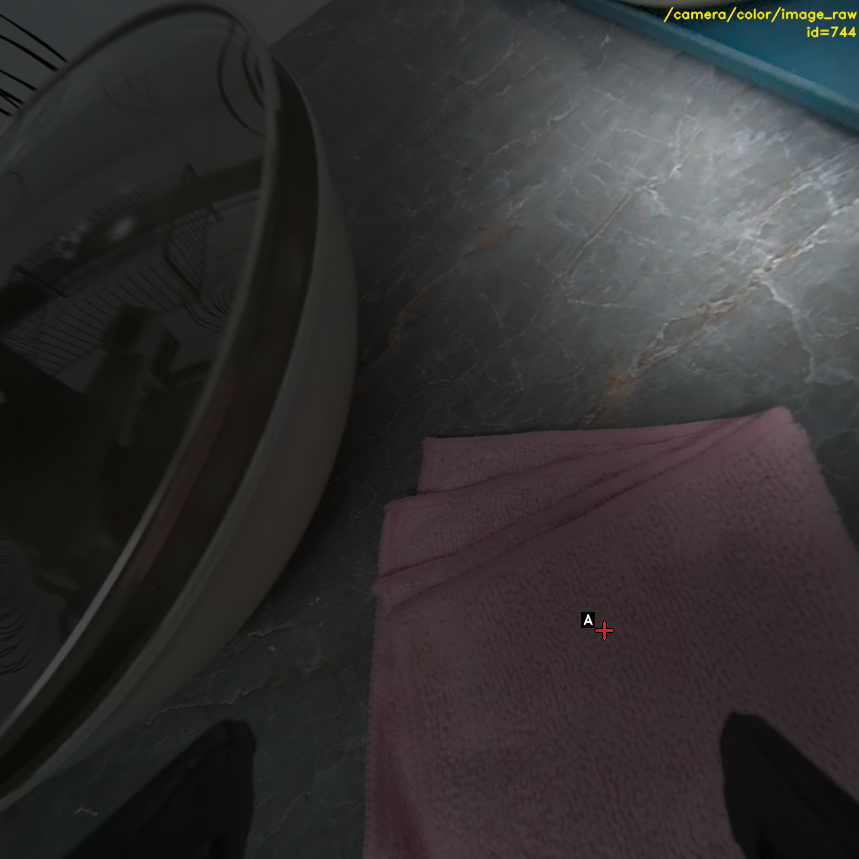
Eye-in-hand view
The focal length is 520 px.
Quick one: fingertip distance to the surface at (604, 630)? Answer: 7.6 cm.
